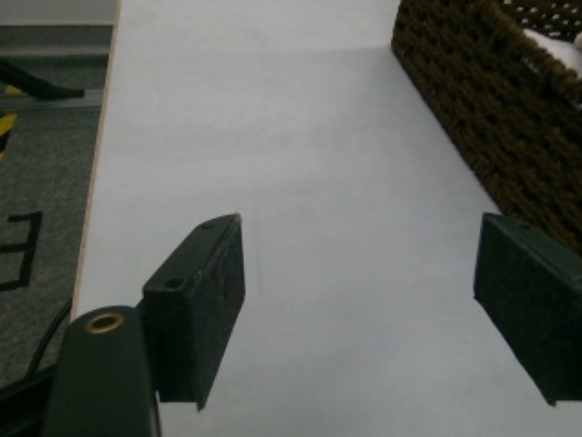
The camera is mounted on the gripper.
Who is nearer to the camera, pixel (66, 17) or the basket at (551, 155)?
basket at (551, 155)
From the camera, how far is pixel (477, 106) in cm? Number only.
21.1
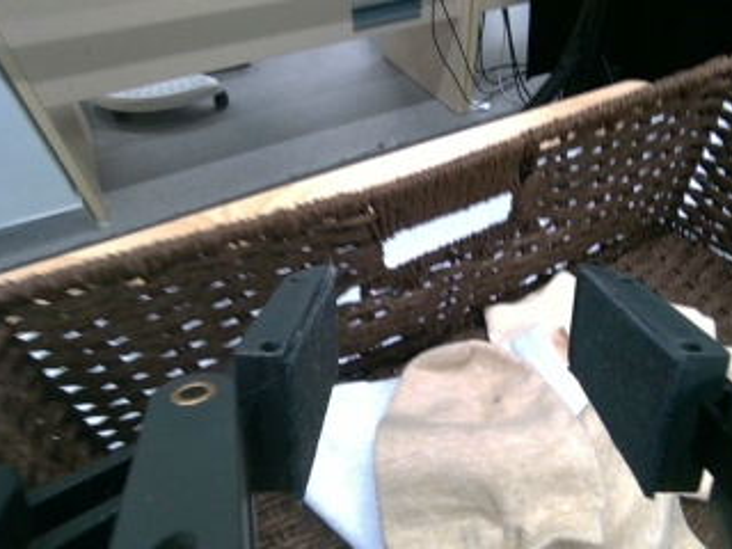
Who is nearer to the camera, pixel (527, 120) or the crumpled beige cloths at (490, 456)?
crumpled beige cloths at (490, 456)
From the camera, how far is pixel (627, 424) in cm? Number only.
7.9
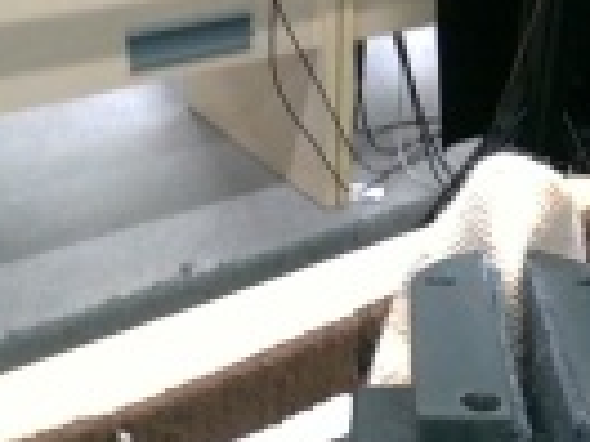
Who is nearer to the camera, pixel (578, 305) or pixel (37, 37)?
pixel (578, 305)
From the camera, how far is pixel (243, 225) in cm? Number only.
184.9
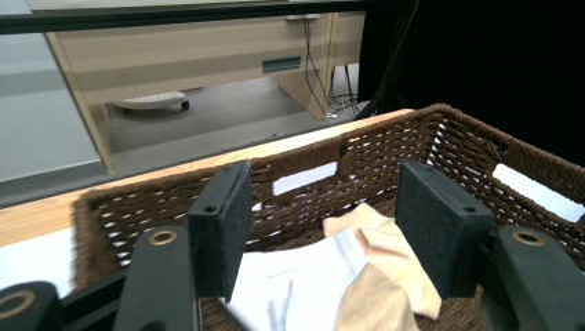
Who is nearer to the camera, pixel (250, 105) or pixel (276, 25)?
pixel (276, 25)
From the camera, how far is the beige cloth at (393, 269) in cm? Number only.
28.6
